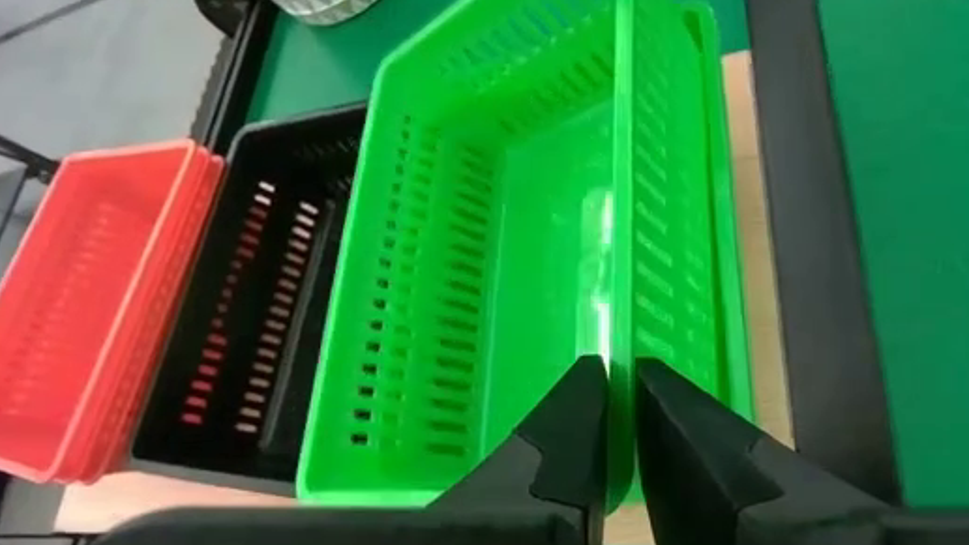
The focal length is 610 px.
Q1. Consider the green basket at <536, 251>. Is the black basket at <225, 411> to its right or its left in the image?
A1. Left

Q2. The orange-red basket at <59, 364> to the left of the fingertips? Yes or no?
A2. Yes

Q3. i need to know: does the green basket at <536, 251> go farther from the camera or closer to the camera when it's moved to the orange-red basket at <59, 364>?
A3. Farther

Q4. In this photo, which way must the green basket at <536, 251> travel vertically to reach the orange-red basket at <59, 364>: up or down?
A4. Down

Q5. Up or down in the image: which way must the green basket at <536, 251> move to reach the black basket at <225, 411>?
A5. Down

